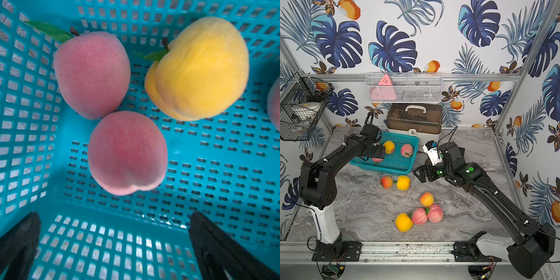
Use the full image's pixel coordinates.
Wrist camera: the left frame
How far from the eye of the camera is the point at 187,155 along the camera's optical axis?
0.193 meters

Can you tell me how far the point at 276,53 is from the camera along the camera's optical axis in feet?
0.554

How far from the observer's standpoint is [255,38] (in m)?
0.155

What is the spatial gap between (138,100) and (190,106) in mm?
75

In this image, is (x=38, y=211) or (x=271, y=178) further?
(x=271, y=178)

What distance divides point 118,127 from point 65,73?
0.060 m

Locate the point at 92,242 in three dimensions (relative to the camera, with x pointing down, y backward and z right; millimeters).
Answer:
(99, -161, -50)

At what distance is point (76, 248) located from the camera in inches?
6.19

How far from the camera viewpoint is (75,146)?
0.186 m

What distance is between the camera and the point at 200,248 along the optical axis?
93 mm

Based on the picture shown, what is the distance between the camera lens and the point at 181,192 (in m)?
0.195

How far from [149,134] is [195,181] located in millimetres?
100

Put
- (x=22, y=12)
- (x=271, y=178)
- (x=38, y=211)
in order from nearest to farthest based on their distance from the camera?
(x=22, y=12) → (x=38, y=211) → (x=271, y=178)

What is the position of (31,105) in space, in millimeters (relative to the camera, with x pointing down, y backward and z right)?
(-31, -134, -103)

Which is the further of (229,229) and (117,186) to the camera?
(229,229)

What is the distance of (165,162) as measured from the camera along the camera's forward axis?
0.448 ft

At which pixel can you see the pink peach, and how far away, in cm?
(127, 153), 11.6 cm

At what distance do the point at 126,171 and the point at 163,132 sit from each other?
8.7 centimetres
